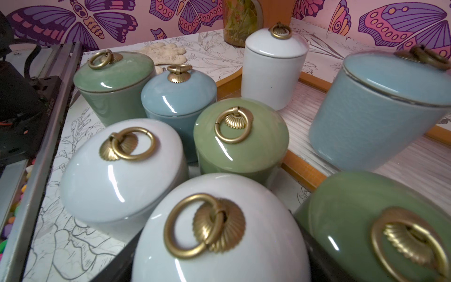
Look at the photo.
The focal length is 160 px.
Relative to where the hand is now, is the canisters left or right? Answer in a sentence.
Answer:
Relative to the end effector, the canisters falls on the right.
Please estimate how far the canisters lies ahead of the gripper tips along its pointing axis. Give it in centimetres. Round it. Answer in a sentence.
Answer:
Only counting the approach direction, the canisters is forward of the fingertip plane by 3 cm.
